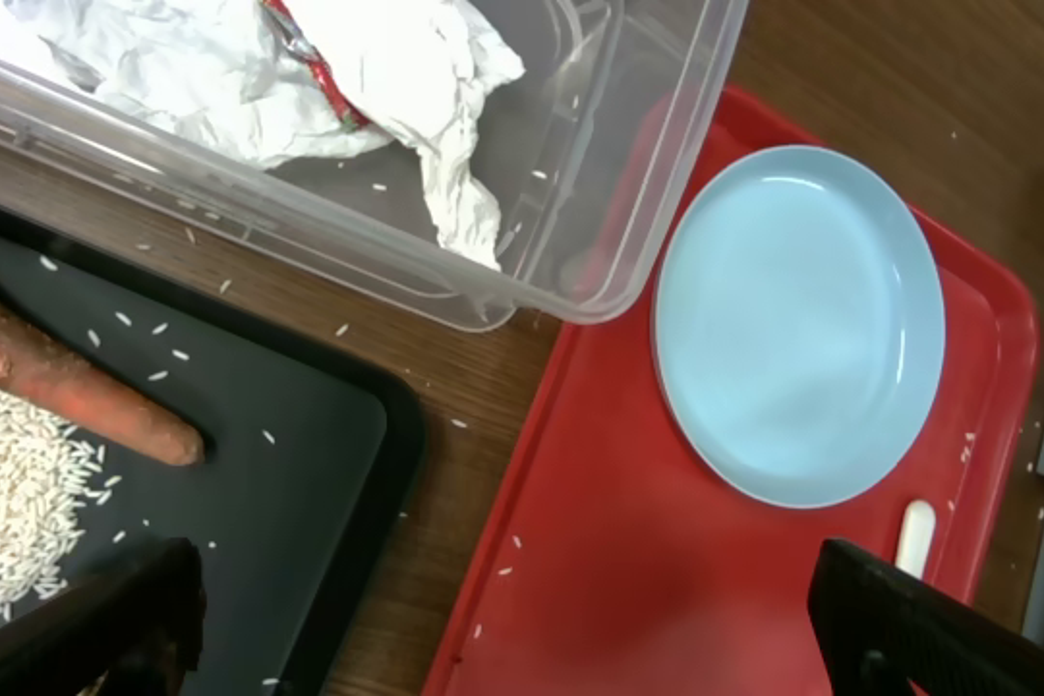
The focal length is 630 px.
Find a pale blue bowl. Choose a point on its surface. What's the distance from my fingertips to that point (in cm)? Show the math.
Where the fingertips would meet: at (505, 572), depth ≈ 9.5 cm
Pale blue bowl: at (801, 306), depth ≈ 33.8 cm
Ahead = object depth − fingertip depth = 33.8 − 9.5 = 24.3 cm
Right of the fingertips ≈ 15.7 cm
Down from the fingertips ≈ -5.8 cm
Distance = √(ahead² + right² + down²) = √(24.3² + 15.7² + (-5.8)²) = 29.5 cm
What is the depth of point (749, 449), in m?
0.326
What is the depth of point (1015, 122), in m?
0.399
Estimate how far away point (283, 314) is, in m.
0.260
